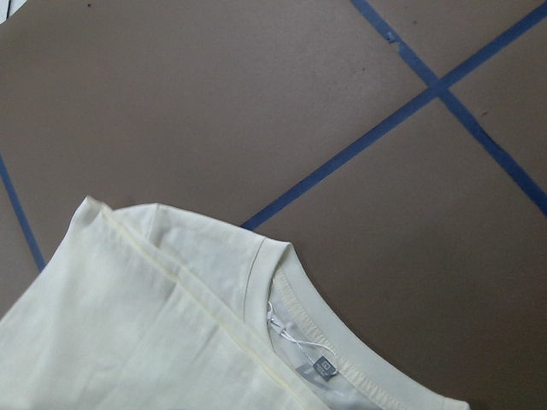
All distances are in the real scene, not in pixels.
the spot at pixel (483, 291) ↔ the spot at pixel (462, 26) distance: 8 inches
depth at the spot at pixel (379, 395): 11 inches
the spot at pixel (483, 291) distance from lens: 11 inches
depth at the spot at pixel (462, 26): 12 inches
the spot at pixel (489, 322) depth (from camera): 11 inches
